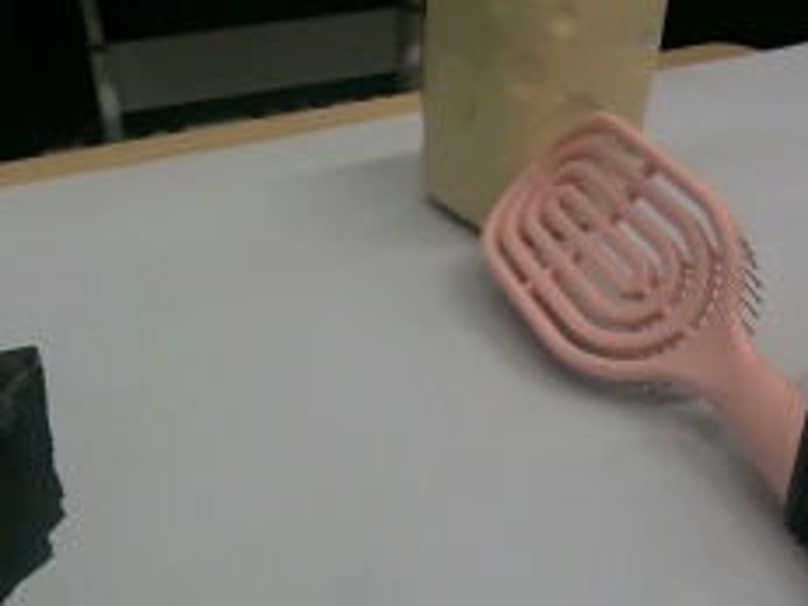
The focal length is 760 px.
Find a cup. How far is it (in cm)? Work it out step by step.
Position in the image: (543, 78)
Opposite edges: (424, 89), (648, 89)
Apparent size = 648 - 424 = 224 px
Physical size ≈ 9.8 cm
Depth = focal length × physical size / apparent size = 760 × 9.8 / 224 = 33.3 cm
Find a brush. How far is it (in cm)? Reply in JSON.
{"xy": [627, 267], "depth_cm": 28.4}
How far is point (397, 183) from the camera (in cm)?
41.6
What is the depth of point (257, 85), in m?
1.805
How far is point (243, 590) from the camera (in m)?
0.200
